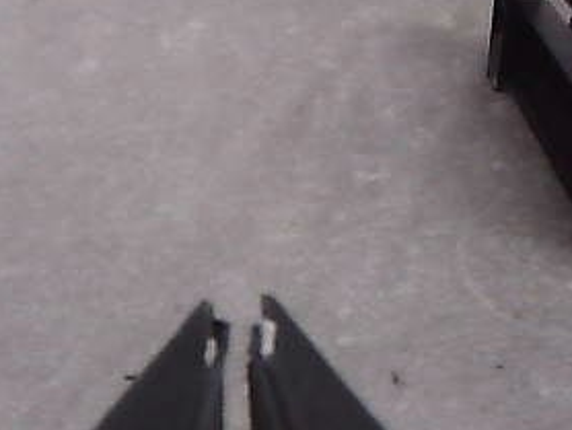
Report the depth value at point (377, 194). Use m.

0.321 m.

Is distance camera to point (173, 103) smaller than 0.2 m? (yes/no)

No.

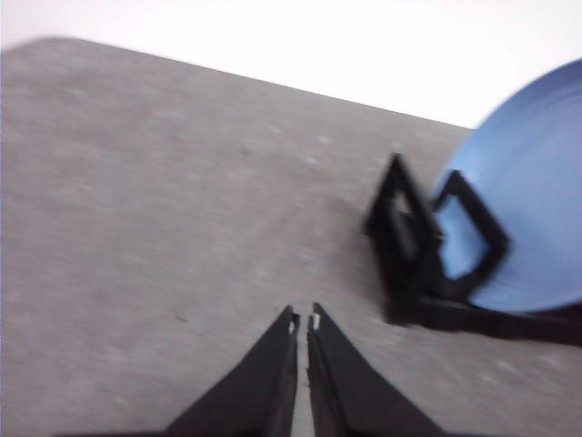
Report the depth value at point (66, 150). Use m.

0.374 m.

Is distance camera to point (306, 291) smaller than 0.45 m? (yes/no)

Yes.

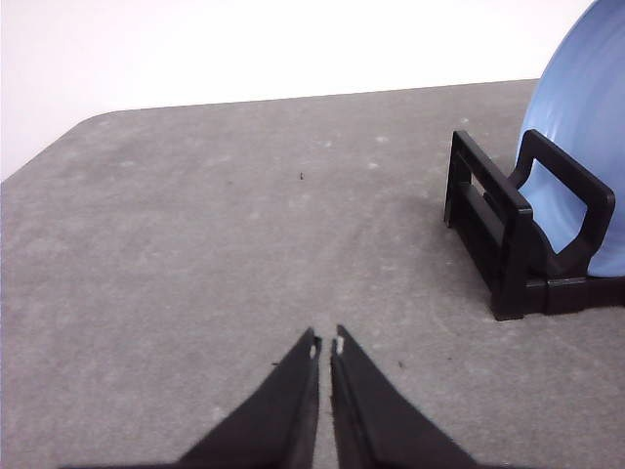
Report the depth value at point (349, 125). Use m.

0.574 m.

Is distance camera to point (390, 97) smaller than 0.3 m? (yes/no)

No.

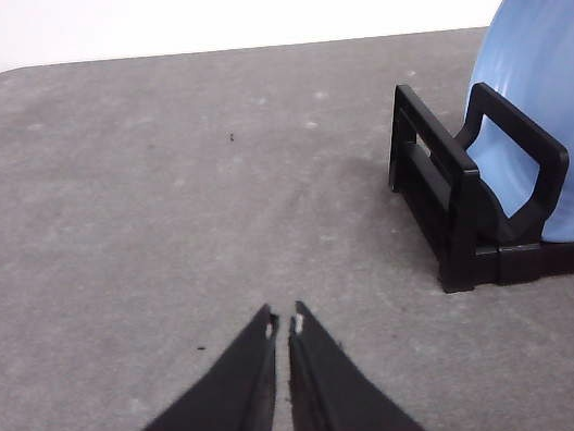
Report the depth value at point (204, 238). Use m.

0.336 m.

Is distance camera to point (245, 426) smaller than 0.17 m? (yes/no)

Yes.

